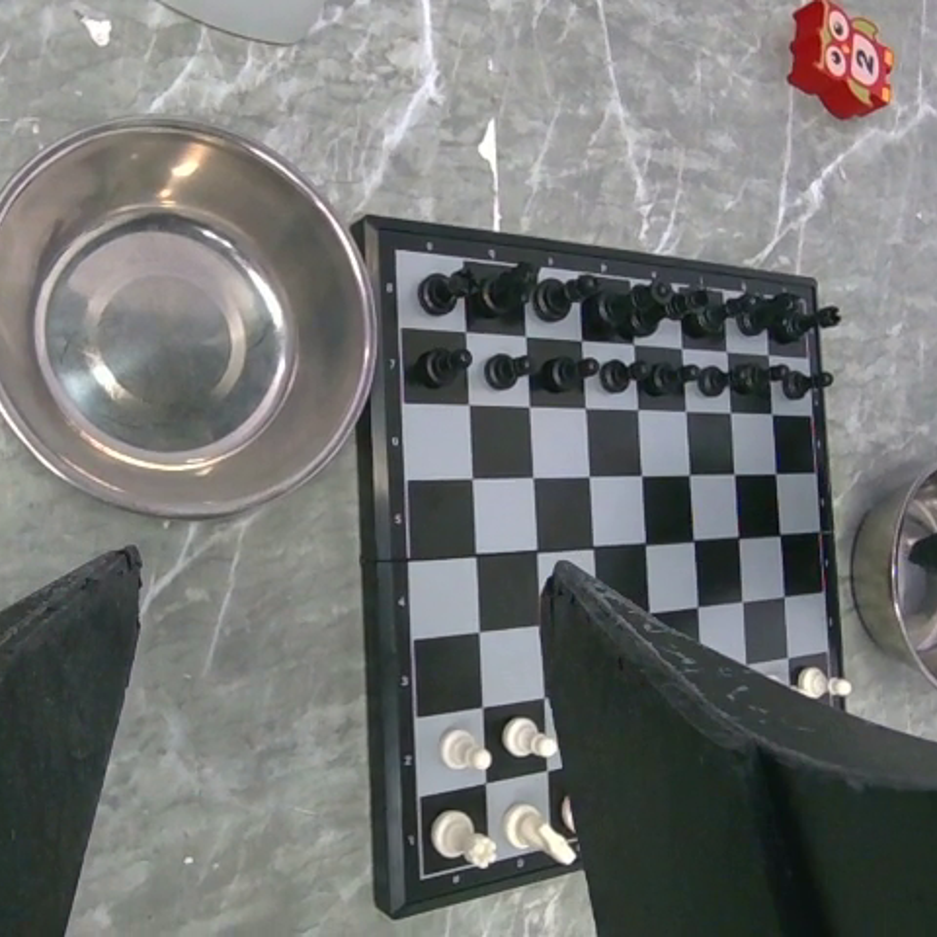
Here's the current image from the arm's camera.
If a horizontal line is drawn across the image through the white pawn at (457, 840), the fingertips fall above it.
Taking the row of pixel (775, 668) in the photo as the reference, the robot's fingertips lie above it.
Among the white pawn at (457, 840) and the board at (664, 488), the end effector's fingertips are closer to the white pawn.
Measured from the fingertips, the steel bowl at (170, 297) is 204 mm away.
